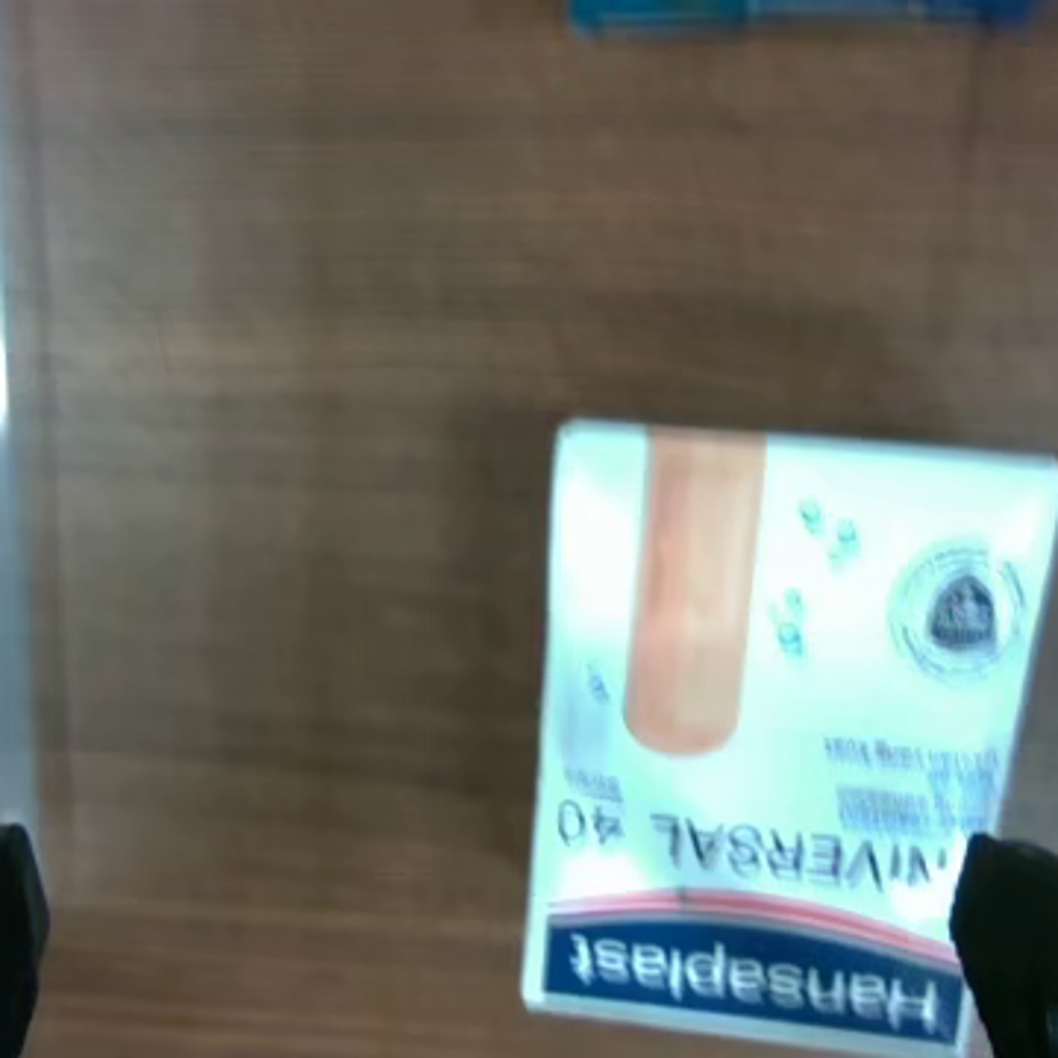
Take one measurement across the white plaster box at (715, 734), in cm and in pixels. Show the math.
Actual span: about 7.8 cm
Opposite edges: (542, 720), (1011, 760)
Apparent span = sqrt((1011 - 542)^2 + (760 - 720)^2) = 471 px
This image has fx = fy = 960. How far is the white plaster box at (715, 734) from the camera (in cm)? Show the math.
Distance = focal length * actual span / apparent span = 960 * 7.8 / 471 = 15.9 cm
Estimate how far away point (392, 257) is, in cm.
19.7
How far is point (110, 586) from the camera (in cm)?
21.1
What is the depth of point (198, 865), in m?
0.218
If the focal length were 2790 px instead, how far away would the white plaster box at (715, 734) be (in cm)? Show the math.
Distance = focal length * actual span / apparent span = 2790 * 7.8 / 471 = 46.2 cm
